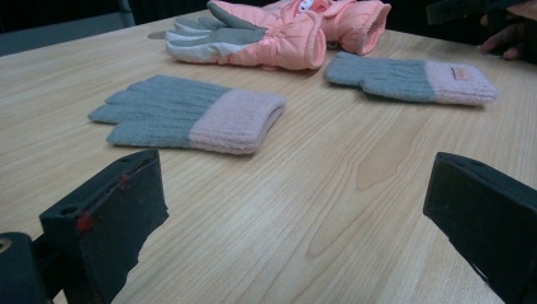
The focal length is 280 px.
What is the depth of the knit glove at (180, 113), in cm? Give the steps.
Real span: about 15.6 cm
Edges: (100, 107), (275, 121)
Apparent span = sqrt((275 - 100)^2 + (121 - 107)^2) = 176 px
Depth = focal length * real span / apparent span = 280 * 15.6 / 176 = 24.8 cm
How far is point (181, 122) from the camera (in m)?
0.22
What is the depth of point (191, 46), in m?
0.32
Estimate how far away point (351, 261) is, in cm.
13.7
